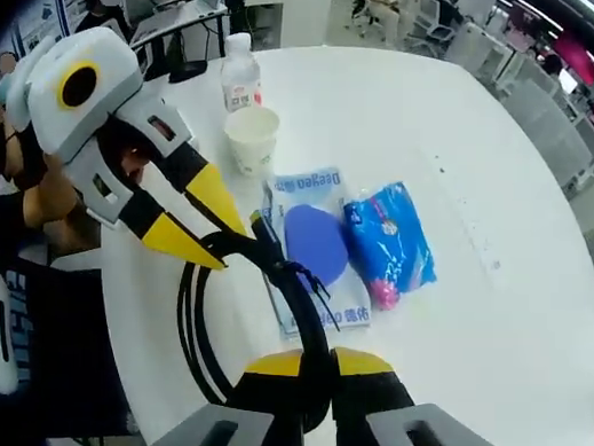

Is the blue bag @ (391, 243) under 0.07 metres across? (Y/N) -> N
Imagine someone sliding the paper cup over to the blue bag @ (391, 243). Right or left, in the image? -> Right
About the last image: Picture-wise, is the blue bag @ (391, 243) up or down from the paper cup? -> Down
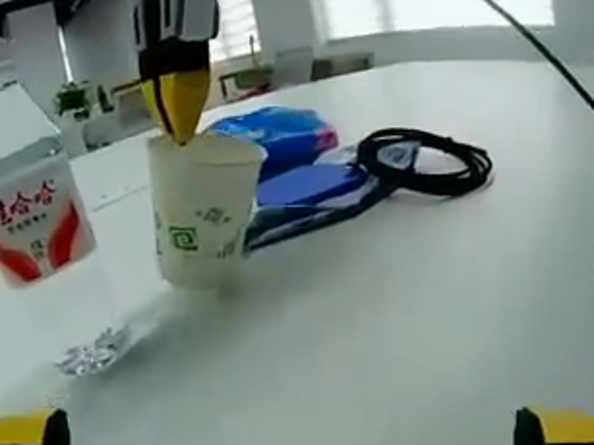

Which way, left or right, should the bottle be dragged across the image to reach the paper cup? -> Right
